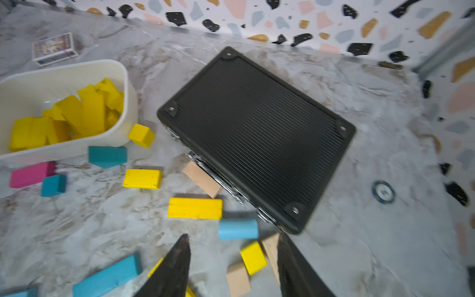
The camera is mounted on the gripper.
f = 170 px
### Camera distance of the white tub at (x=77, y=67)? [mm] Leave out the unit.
321

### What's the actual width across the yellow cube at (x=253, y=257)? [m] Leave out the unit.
0.031

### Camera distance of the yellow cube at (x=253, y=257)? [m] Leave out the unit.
0.243

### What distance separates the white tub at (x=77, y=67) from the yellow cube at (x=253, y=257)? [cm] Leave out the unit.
45.0

